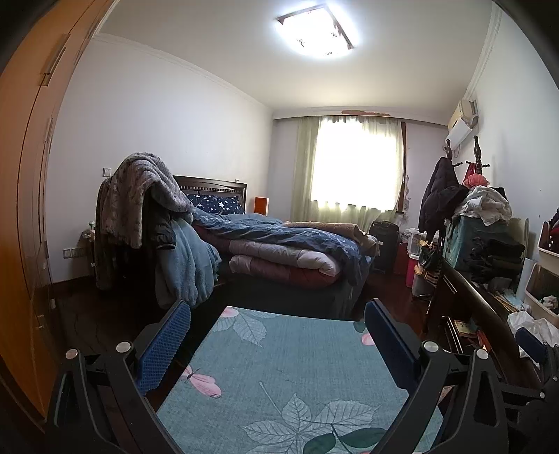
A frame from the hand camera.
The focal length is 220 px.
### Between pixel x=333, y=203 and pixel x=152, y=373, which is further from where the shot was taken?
pixel x=333, y=203

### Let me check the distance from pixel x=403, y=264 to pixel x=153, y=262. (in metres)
3.00

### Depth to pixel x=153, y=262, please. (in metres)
0.74

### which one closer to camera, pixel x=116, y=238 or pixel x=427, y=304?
pixel x=116, y=238

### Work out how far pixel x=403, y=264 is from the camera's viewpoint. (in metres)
2.65

